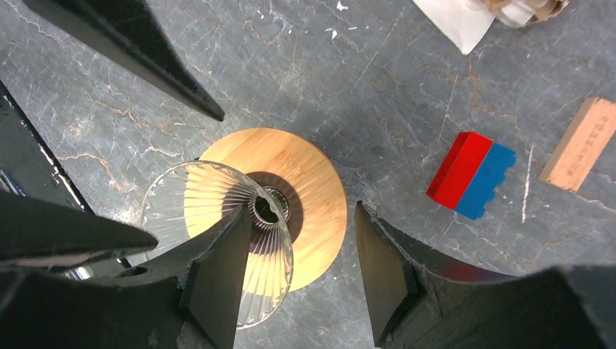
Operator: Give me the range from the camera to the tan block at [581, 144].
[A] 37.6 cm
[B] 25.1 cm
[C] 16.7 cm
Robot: B
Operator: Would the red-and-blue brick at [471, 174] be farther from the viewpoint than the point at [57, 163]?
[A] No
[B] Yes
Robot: A
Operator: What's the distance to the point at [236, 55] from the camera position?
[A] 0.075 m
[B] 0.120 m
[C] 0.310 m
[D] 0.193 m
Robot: C
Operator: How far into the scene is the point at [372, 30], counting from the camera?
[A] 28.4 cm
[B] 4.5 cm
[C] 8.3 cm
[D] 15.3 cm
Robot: A
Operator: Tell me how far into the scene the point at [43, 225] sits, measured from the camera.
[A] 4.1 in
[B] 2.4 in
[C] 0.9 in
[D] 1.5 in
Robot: A
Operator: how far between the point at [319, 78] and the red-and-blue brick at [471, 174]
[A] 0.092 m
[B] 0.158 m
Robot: B
